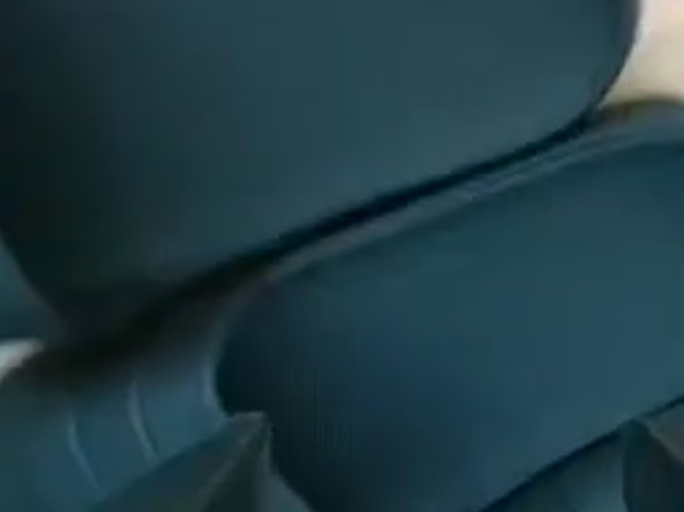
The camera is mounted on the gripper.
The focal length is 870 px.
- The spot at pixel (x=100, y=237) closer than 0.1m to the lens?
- no
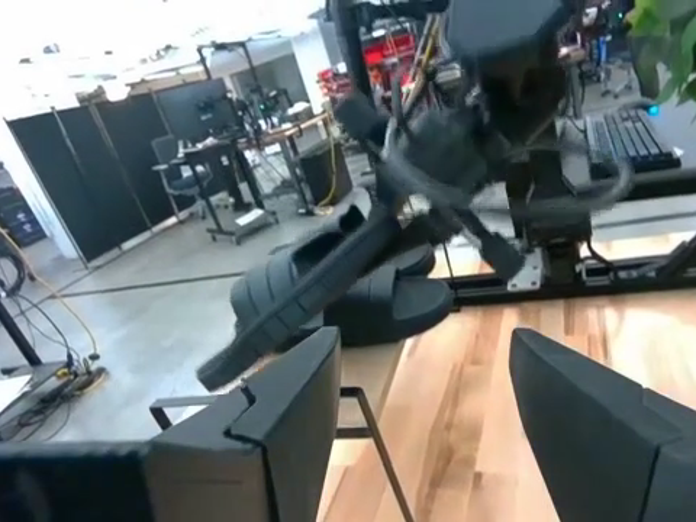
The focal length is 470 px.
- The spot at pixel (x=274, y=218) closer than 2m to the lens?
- no
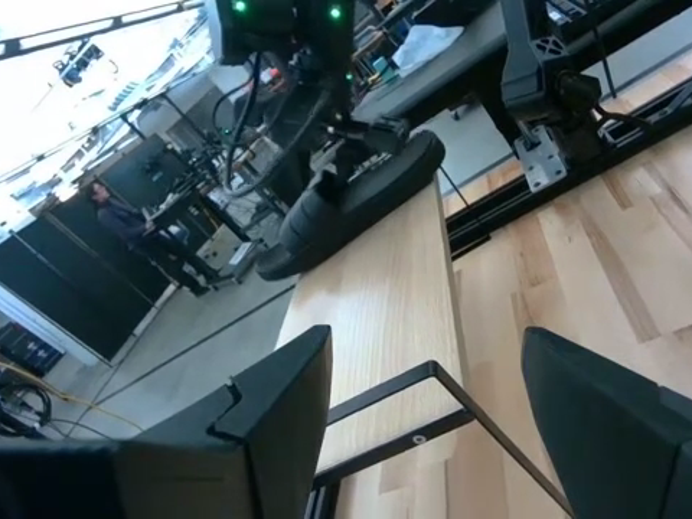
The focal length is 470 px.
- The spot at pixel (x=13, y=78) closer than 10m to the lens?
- yes
